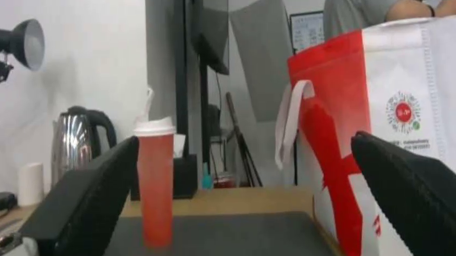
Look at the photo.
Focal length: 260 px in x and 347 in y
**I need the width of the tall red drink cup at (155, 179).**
6.6 cm

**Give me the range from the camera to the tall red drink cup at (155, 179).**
52.1 cm

